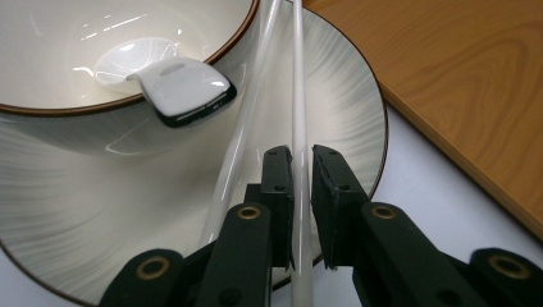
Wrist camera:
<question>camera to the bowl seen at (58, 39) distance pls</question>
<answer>Depth: 4.9 inches.</answer>
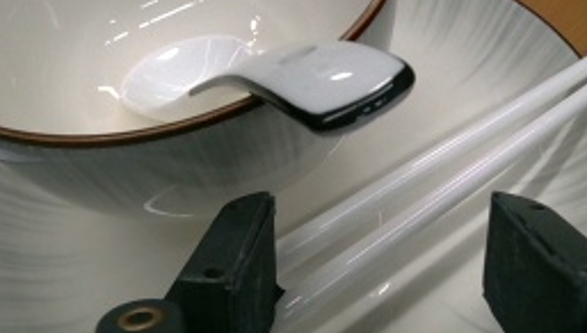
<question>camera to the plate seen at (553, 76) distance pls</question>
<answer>Depth: 5.8 inches.</answer>
